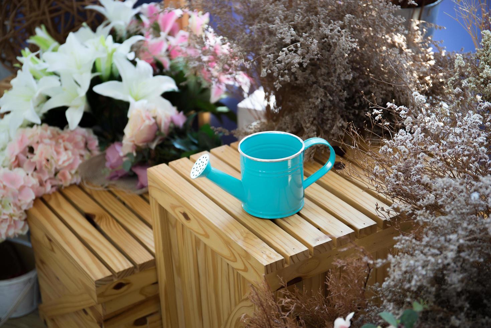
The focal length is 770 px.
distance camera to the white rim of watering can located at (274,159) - 0.95 meters
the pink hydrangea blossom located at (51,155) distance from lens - 1.31 meters
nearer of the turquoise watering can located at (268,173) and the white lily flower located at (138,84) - the turquoise watering can
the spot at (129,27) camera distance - 1.46 meters
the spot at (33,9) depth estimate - 1.47 meters
